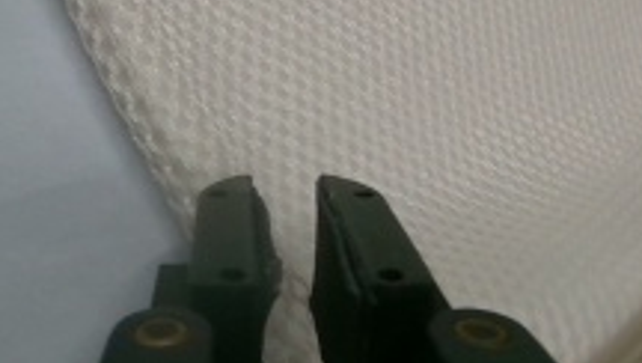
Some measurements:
- How far is the point at (557, 132) from me, looking through this camera?
- 7.6 inches.
- Depth of the point at (179, 16) from the viewer?
- 4.7 inches.
- Let me know the depth of the point at (7, 275).
- 4.0 inches.
